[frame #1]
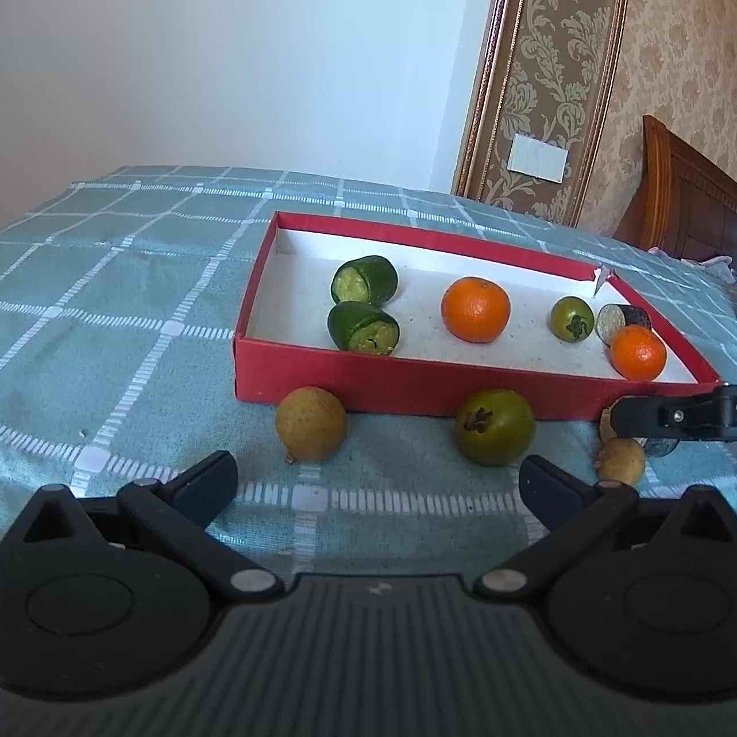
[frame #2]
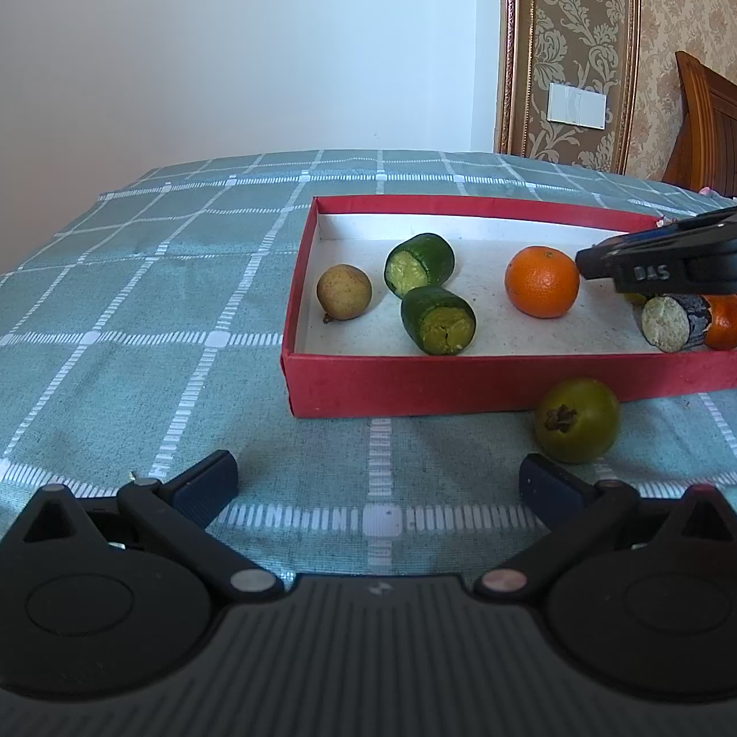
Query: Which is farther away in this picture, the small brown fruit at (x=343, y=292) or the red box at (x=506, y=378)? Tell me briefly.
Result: The small brown fruit, I'd say.
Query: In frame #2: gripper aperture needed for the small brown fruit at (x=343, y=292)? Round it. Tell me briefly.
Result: Looks like 3 cm.
